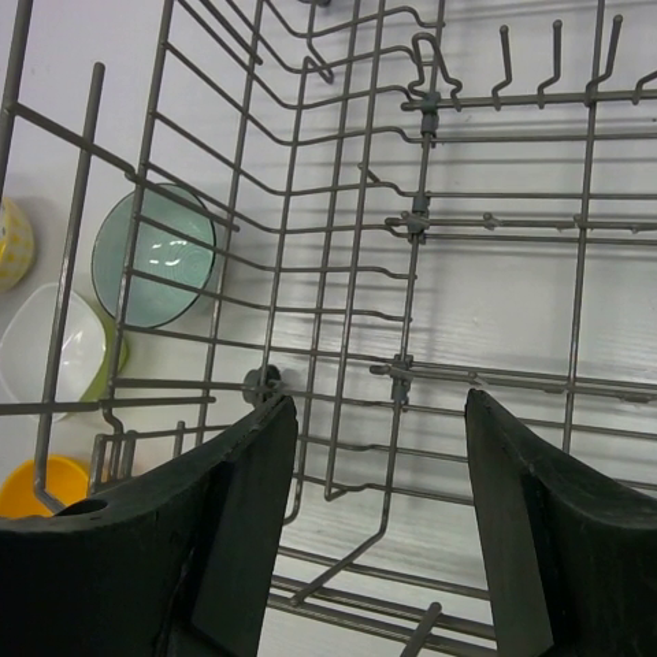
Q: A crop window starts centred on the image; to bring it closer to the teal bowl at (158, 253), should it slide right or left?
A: left
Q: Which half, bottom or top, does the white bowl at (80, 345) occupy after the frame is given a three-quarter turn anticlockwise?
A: top
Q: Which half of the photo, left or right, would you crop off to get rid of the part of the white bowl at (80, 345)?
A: left
